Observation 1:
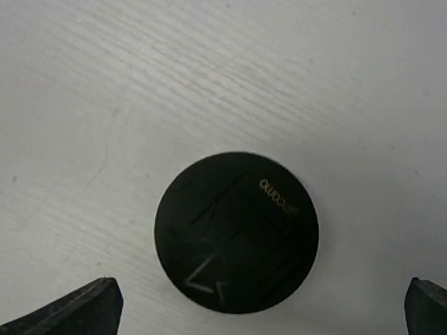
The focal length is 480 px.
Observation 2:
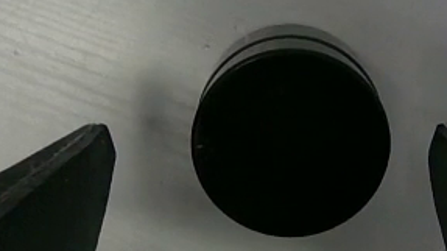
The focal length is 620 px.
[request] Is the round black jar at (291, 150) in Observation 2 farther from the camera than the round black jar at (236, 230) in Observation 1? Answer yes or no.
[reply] no
